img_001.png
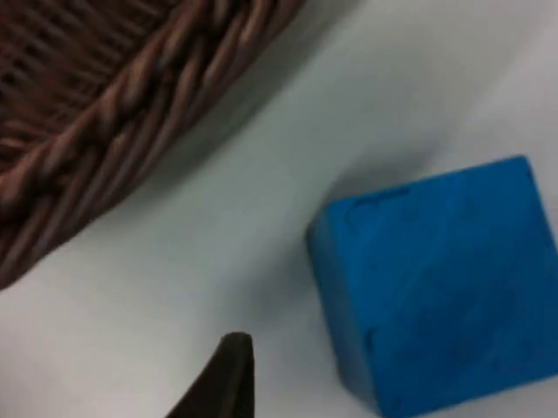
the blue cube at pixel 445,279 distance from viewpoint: 118 mm
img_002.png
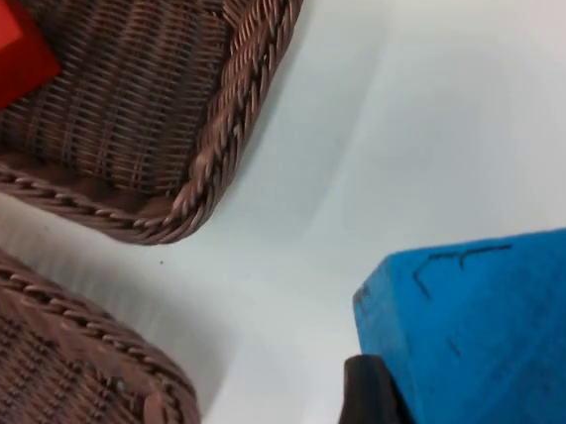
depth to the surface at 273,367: 355 mm
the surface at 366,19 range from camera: 408 mm
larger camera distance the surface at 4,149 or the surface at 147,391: the surface at 4,149
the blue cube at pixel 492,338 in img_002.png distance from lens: 91 mm
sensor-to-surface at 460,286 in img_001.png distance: 118 mm
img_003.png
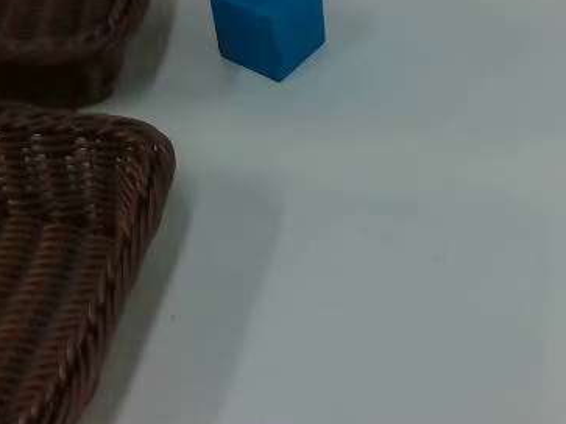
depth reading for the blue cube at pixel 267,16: 557 mm
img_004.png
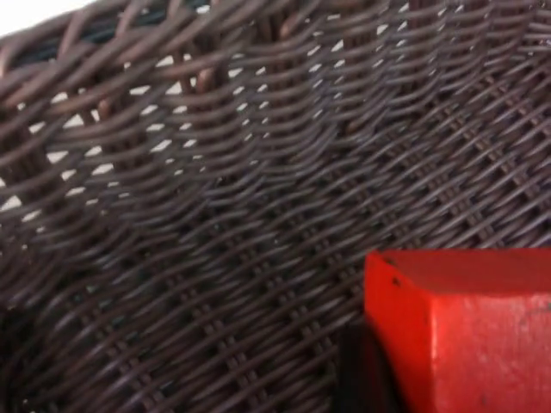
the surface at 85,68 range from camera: 106 mm
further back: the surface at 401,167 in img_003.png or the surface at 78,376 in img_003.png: the surface at 401,167 in img_003.png
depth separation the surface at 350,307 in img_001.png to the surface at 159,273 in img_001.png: 44 mm
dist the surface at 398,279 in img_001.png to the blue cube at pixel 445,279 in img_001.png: 10 mm
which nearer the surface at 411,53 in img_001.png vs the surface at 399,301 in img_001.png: the surface at 399,301 in img_001.png
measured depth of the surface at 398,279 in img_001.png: 118 mm
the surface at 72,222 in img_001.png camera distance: 106 mm
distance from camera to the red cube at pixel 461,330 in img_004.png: 81 mm
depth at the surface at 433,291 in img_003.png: 471 mm
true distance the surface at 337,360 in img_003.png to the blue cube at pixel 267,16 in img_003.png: 216 mm
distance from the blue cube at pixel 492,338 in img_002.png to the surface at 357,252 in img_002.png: 279 mm
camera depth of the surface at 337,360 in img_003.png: 450 mm
